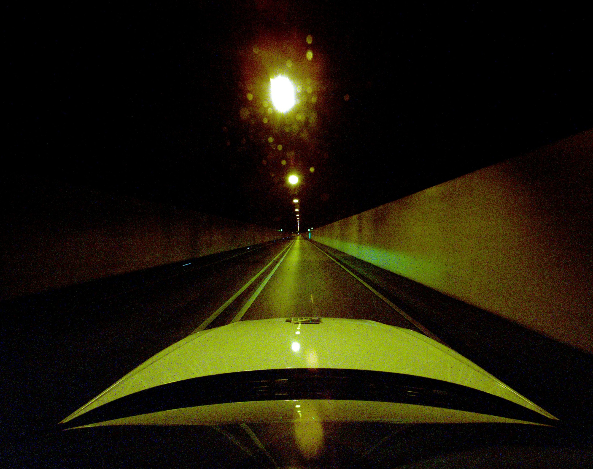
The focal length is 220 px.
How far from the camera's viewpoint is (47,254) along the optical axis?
5.37m

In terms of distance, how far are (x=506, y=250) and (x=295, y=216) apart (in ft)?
129

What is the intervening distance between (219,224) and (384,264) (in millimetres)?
12523

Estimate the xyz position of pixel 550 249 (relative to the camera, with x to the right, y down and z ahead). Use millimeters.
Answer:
(3385, 223, 3004)

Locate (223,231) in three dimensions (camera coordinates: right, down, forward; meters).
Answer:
(-6.15, -0.10, 17.72)

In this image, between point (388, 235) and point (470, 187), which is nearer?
point (470, 187)

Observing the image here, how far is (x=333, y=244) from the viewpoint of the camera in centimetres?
2252

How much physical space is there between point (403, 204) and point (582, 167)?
4.71 m

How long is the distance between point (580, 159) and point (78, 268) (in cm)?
1032

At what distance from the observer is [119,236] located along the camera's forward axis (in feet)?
24.7

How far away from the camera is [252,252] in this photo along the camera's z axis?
1912 cm

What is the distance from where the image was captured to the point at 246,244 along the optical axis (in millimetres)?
25325

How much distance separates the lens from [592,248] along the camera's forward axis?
257 cm

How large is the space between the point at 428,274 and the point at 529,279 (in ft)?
8.54

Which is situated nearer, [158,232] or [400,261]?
[400,261]

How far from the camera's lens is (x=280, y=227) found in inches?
2795

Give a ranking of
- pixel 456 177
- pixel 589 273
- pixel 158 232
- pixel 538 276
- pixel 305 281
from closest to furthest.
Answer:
pixel 589 273 → pixel 538 276 → pixel 456 177 → pixel 305 281 → pixel 158 232

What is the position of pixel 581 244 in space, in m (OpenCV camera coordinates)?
(3.39, 0.13, 2.68)

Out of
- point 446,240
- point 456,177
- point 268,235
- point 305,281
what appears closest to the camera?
point 456,177

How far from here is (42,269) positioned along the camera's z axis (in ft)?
17.4

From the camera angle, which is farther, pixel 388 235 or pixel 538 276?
pixel 388 235

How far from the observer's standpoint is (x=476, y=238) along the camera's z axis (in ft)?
14.0

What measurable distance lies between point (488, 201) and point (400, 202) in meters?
3.63
